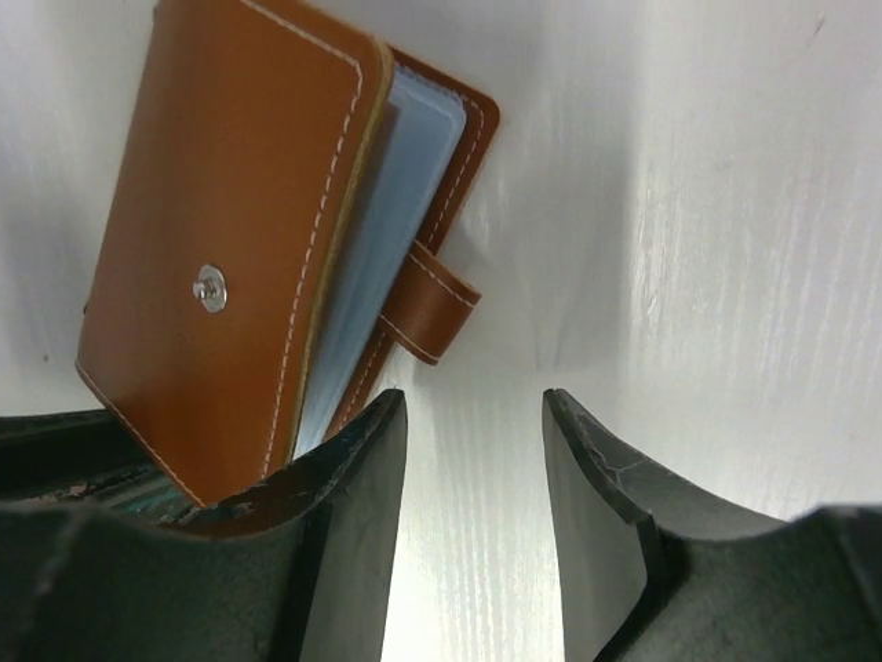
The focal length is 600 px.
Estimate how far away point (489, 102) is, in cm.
13.4
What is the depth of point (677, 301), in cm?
14.8
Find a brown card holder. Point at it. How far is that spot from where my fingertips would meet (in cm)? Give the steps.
Where the fingertips would meet: at (472, 400), depth ≈ 15.0 cm
Brown card holder: at (261, 111), depth ≈ 10.2 cm
Ahead = object depth - fingertip depth = 10.2 - 15.0 = -4.8 cm
Right of the fingertips ≈ -3.6 cm
Down from the fingertips ≈ -5.5 cm
Straight-line distance = √(ahead² + right² + down²) = √((-4.8)² + (-3.6)² + (-5.5)²) = 8.1 cm
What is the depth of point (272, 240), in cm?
10.4
